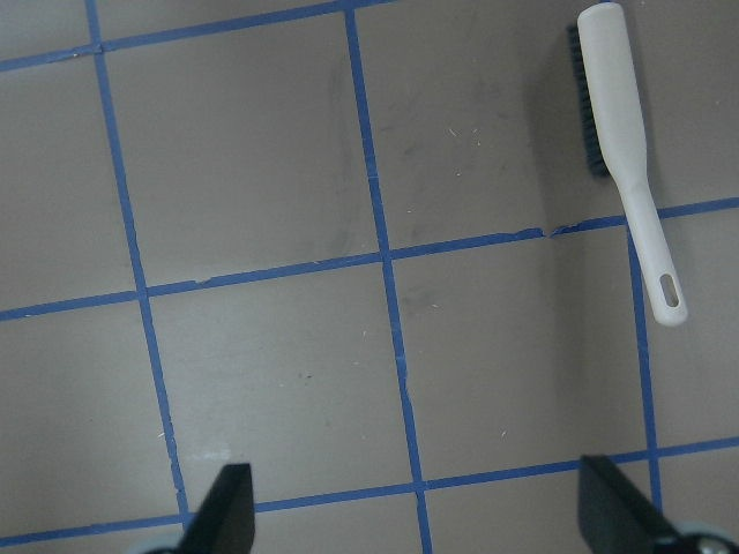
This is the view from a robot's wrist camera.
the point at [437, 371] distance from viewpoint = 533 millimetres
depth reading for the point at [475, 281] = 523 millimetres
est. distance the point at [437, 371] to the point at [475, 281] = 97 millimetres
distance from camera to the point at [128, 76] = 509 millimetres
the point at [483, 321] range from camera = 527 millimetres
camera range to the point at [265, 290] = 528 millimetres
